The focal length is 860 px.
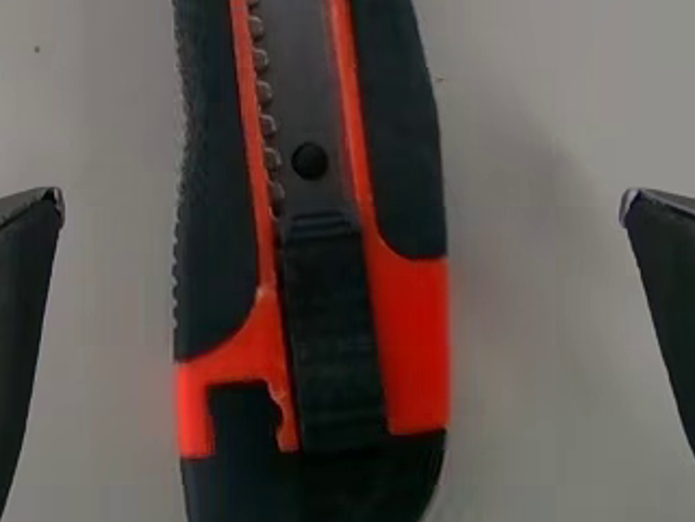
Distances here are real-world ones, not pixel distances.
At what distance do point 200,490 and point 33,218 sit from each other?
0.046m

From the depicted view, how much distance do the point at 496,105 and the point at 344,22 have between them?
0.104 feet

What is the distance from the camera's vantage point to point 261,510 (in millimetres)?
119

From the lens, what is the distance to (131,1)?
5.24 inches

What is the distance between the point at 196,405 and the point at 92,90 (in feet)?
0.172

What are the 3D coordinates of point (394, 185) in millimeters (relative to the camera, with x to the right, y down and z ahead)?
(6, -10, 119)

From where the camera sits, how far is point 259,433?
118mm

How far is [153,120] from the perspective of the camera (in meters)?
0.133

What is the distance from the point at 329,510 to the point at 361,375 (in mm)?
19

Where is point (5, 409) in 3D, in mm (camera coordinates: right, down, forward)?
(-33, 14, 82)

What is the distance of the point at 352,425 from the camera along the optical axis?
11.7 centimetres

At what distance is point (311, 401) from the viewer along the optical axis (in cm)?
11.7

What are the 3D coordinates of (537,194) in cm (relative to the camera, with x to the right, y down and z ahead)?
(3.0, -1.1, 13.8)

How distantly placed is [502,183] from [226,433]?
58mm

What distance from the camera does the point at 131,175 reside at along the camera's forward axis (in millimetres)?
133

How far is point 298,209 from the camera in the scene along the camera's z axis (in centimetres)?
12.0

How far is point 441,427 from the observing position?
4.74 inches
